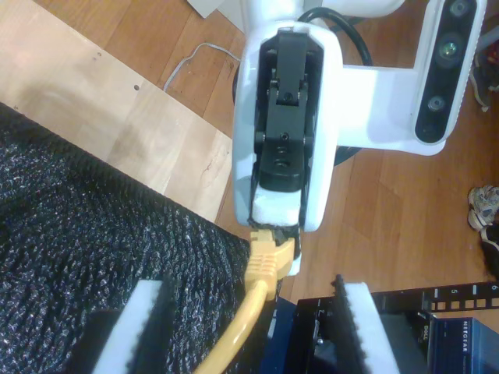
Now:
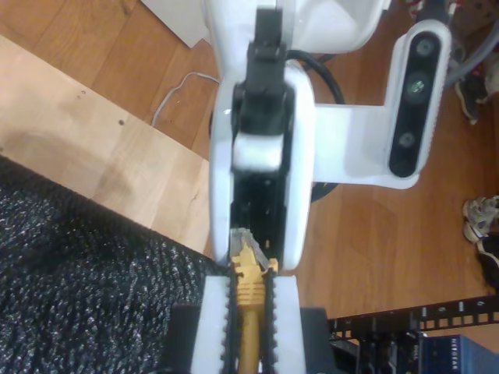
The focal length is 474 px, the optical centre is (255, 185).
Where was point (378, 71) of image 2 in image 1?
[393, 51]
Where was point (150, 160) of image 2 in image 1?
[165, 128]
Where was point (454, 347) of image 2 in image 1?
[465, 330]
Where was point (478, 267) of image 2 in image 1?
[480, 255]
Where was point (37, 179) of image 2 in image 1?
[53, 138]
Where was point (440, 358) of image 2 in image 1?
[450, 338]
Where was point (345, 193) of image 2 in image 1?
[354, 173]
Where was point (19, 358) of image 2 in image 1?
[31, 315]
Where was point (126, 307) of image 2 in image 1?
[139, 271]
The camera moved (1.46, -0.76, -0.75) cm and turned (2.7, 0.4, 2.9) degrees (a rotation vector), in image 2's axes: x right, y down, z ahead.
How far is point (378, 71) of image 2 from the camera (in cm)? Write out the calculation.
In image 1: (393, 51)
Lens distortion: small
With the camera's turn undone = (393, 51) rotated by (-2.7, -0.4, -2.9) degrees = (381, 68)
Parallax in x = 381 − 378 = 3 px, too small to triangulate
Depth ≈ 264.9 cm
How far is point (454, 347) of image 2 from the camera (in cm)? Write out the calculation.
In image 1: (465, 330)
Lens distortion: small
With the camera's turn undone = (465, 330) rotated by (-2.7, -0.4, -2.9) degrees = (472, 343)
Parallax in x = 472 − 454 = 18 px
Pixels from centre = 472 − 255 = 217 px
Depth = (focal length × move right − pixels from centre × move ahead) / parallax = (474 × 1.46 − 217 × (-0.75)) / 18 = (692.04 − (-162.75)) / 18 = 854.79 / 18 = 47.5 cm
